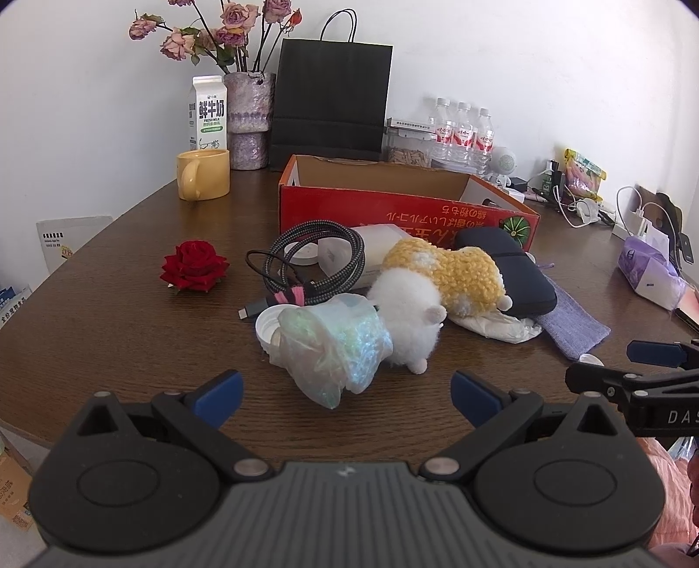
[request] depth of the iridescent bag @ x=336, y=344
(a) 3.1 inches
(b) 1.5 inches
(c) 6.4 inches
[reply] c
[request] What's the range from the camera to the spot at x=135, y=489?
(a) 2.7 inches
(b) 1.7 inches
(c) 1.1 inches
(d) 4.3 inches
[reply] b
[request] Is the spot at x=316, y=183 less than 50 inches out from the lens?
(a) No
(b) Yes
[reply] b
[request] I want to know how far the spot at x=599, y=163 is from the iridescent bag @ x=336, y=344.
(a) 28.4 inches
(b) 79.7 inches
(c) 47.5 inches
(d) 133.6 inches
[reply] c
